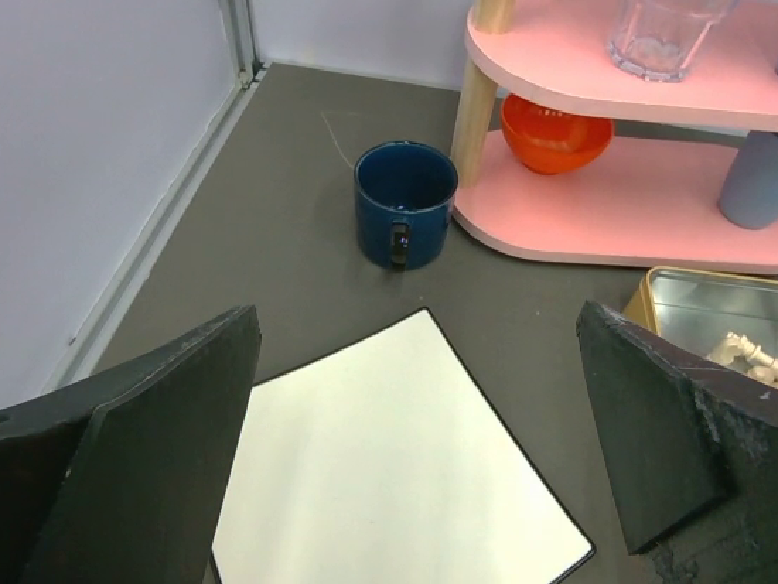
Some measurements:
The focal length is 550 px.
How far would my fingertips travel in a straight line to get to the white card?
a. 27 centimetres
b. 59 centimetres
a.
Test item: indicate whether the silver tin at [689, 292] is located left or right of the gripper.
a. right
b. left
a.
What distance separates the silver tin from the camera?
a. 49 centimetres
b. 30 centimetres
a.
